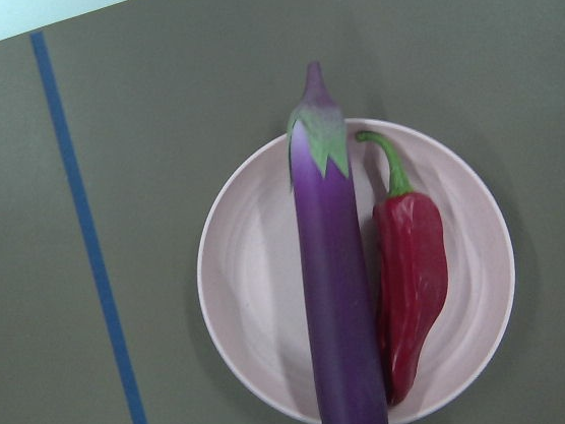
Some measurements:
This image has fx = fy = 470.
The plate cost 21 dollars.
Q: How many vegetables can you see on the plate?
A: There are two vegetables on the plate.
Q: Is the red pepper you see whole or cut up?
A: The red pepper is whole.
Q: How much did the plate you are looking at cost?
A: The plate cost 21 dollars.
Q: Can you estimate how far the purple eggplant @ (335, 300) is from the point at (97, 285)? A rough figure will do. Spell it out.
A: One hundred eighty-two millimetres
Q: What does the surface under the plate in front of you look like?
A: It is a plain grey surface with a blue stripe on it.
